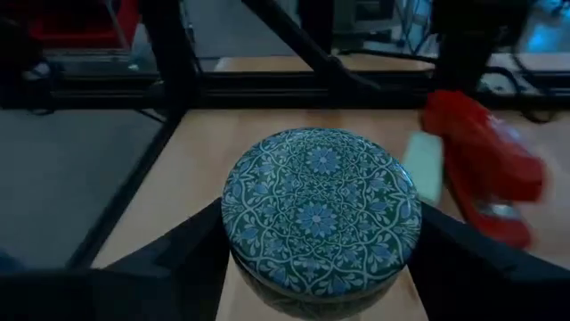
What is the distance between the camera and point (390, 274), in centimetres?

It's about 7.2 centimetres away.

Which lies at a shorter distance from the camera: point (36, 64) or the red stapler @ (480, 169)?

Pretty sure it's the red stapler @ (480, 169).

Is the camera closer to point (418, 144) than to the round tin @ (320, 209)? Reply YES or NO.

NO

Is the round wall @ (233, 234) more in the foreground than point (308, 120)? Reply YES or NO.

YES

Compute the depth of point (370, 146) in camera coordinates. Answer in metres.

It's roughly 0.096 metres from the lens.

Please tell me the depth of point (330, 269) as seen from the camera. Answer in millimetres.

It's roughly 73 millimetres from the lens.

